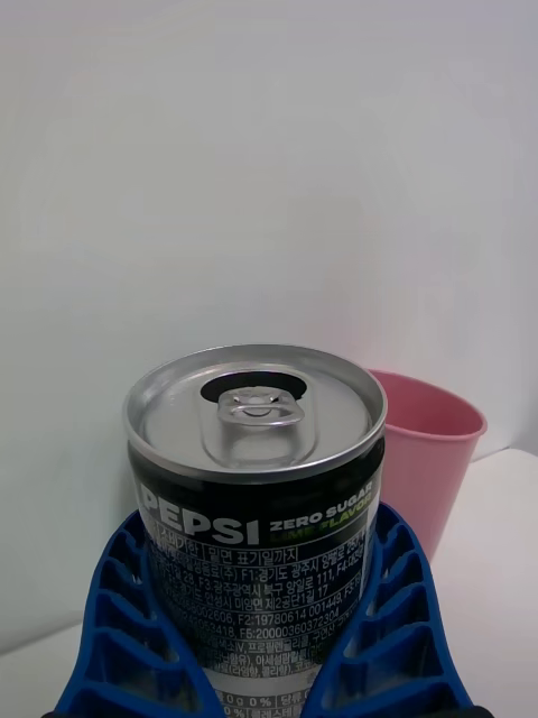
Range to the surface at (64, 314), in inches? Just the number.

12.1

If I'm looking through this camera, how far away is the surface at (285, 285), in inches? Just the number.

16.3

What's the range from the camera to the surface at (487, 672), in inches? Just the number.

16.4

